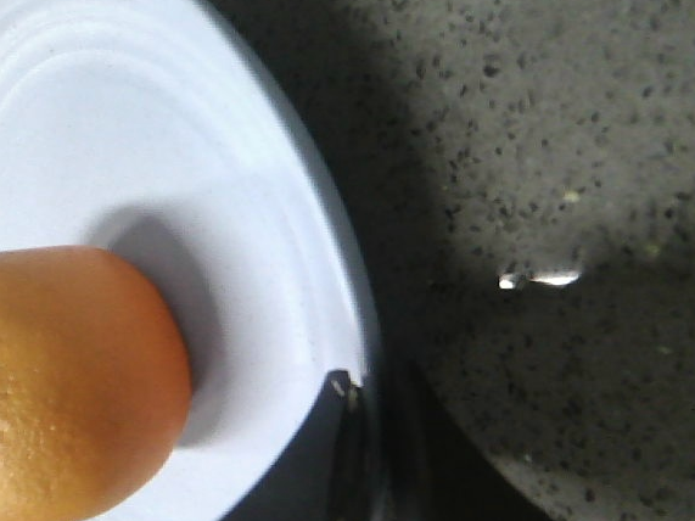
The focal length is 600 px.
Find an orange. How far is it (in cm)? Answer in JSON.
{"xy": [84, 391], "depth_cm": 13.0}
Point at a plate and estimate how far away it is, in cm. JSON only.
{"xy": [139, 135], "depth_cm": 16.6}
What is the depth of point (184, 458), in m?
0.176
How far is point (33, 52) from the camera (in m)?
0.181
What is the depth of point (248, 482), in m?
0.160
